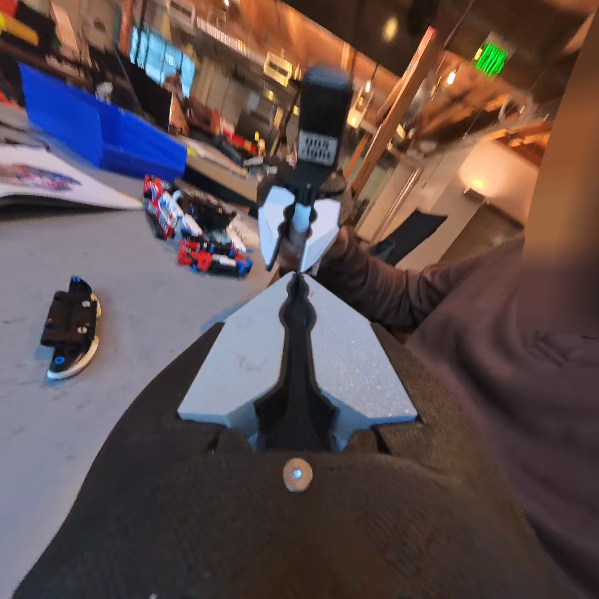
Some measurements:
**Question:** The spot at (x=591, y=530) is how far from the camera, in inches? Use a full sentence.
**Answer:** Looking through the camera, the spot at (x=591, y=530) is about 5.7 in away.

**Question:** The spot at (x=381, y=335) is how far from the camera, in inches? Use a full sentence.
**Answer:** In this image, the depth of the spot at (x=381, y=335) is roughly 3.5 in.

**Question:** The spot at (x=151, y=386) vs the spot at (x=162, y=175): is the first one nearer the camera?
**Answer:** Yes.

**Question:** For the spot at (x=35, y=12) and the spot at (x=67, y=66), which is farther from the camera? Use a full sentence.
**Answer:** For the spot at (x=35, y=12) versus the spot at (x=67, y=66), the deeper object is the spot at (x=67, y=66).

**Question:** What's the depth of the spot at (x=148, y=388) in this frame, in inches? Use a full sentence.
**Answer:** From where the picture was taken, the spot at (x=148, y=388) is about 2.8 in away.

